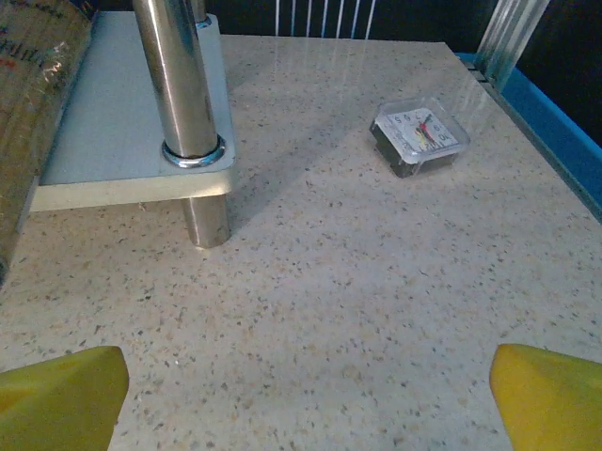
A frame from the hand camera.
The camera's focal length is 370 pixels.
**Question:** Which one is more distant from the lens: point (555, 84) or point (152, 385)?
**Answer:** point (555, 84)

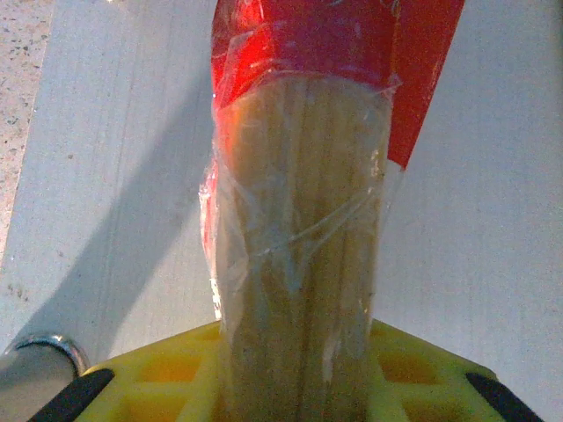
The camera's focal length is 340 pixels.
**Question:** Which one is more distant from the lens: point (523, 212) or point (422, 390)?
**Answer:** point (523, 212)

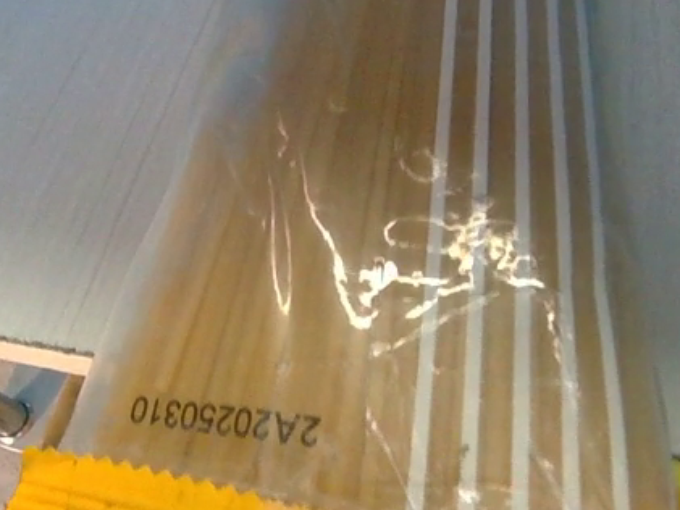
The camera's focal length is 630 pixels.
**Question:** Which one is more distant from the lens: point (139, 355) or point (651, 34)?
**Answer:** point (651, 34)

